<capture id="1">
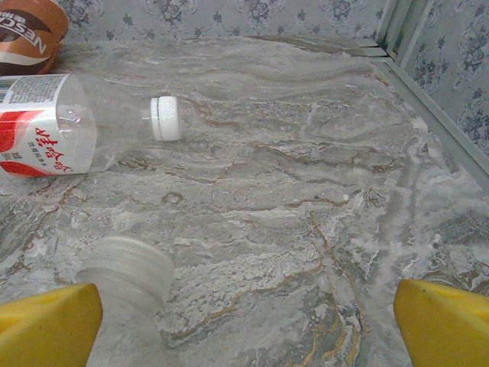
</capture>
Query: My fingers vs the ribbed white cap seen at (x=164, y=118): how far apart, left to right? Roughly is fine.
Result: Left by 2 inches.
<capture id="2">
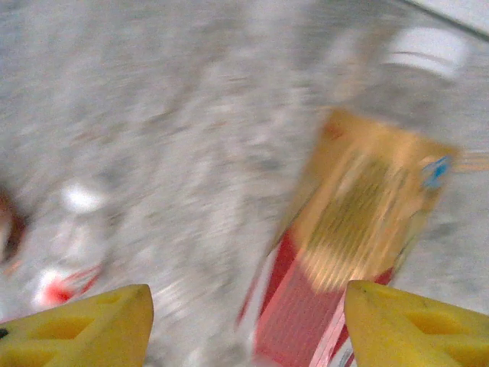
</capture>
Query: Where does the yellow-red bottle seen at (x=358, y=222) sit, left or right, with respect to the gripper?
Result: Right.
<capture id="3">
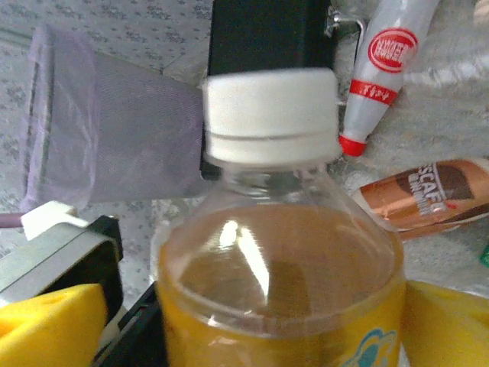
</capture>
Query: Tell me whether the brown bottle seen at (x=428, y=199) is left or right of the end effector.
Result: Right.
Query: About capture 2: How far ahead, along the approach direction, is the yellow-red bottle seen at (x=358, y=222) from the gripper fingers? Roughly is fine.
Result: About 2 inches.
